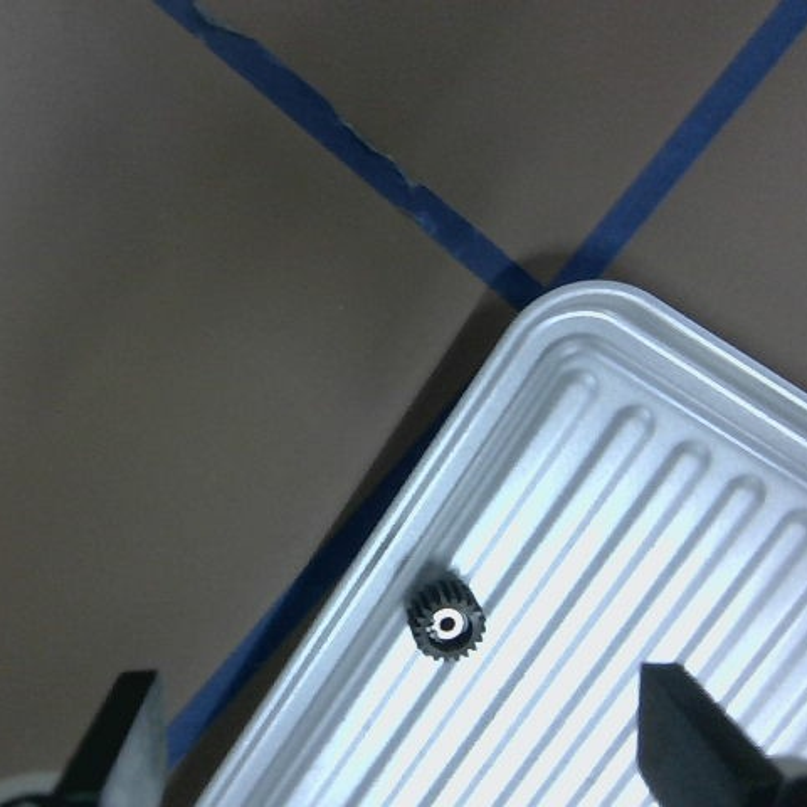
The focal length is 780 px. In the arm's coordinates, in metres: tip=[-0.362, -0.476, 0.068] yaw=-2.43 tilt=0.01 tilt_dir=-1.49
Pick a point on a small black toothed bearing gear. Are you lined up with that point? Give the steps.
Small black toothed bearing gear: pixel (444, 612)
Spot straight below the gripper: (377, 569)
Error right in the picture: about 0.019 m
Error up in the picture: about -0.010 m
Picture right, in the arm's axes = (cos(yaw), sin(yaw)) = (cos(-2.43), sin(-2.43)) = (-0.757, -0.653)
Picture up, in the arm's axes = (-sin(yaw), cos(yaw)) = (0.653, -0.757)
Move = error right * picture right + error up * picture up = 0.019 * (-0.757, -0.653) + (-0.010) * (0.653, -0.757) = (-0.021, -0.005) m
New position = tip + move = (-0.362, -0.476) + (-0.021, -0.005) = (-0.383, -0.481) m
Distance to move = sqrt((-0.021)^2 + (-0.005)^2) = 0.022 m
Lined up (within 0.02 m)? 0.022 >= 0.02, so no
